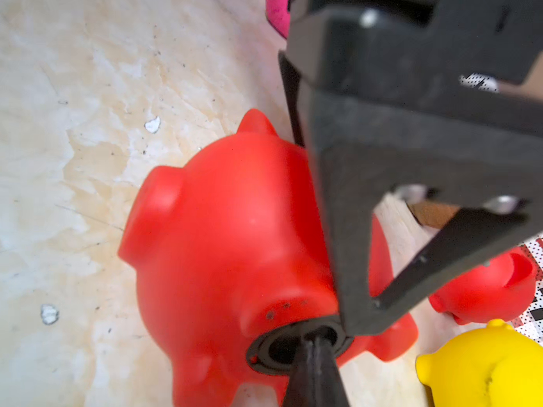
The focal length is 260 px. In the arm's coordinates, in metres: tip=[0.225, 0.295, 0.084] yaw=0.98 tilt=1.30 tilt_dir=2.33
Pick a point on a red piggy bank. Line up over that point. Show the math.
Red piggy bank: pixel (492, 293)
Where the gripper would land: (284, 375)
Offset right in the image ≈ 0.233 m
Offset up in the image ≈ 0.105 m
Image right, in the arm's axes = (cos(yaw), sin(yaw)) = (cos(0.98), sin(0.98)) = (0.557, 0.830)
Image up, in the arm's axes = (-sin(yaw), cos(yaw)) = (-0.830, 0.557)
Move = offset right * image right + offset up * image up = 0.233 * (0.557, 0.830) + 0.105 * (-0.830, 0.557) = (0.043, 0.252) m
Target = tip + move = (0.225, 0.295) + (0.043, 0.252) = (0.268, 0.547) m
Length of the move = sqrt(0.043^2 + 0.252^2) = 0.256 m
Lined up before the move (within 0.02 m)? 0.256 >= 0.02, so no
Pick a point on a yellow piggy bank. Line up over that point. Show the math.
Yellow piggy bank: pixel (510, 405)
Where the gripper would land: (284, 375)
Offset right in the image ≈ 0.172 m
Offset up in the image ≈ 0.008 m (measured in the arm's xy plane; from this camera angle, the point appears below the landing spot)
Image right, in the arm's axes = (cos(yaw), sin(yaw)) = (cos(0.98), sin(0.98)) = (0.557, 0.830)
Image up, in the arm's axes = (-sin(yaw), cos(yaw)) = (-0.830, 0.557)
Move = offset right * image right + offset up * image up = 0.172 * (0.557, 0.830) + 0.008 * (-0.830, 0.557) = (0.089, 0.147) m
Target = tip + move = (0.225, 0.295) + (0.089, 0.147) = (0.314, 0.442) m
Length of the move = sqrt(0.089^2 + 0.147^2) = 0.172 m
Lined up before the move (within 0.02 m)? 0.172 >= 0.02, so no
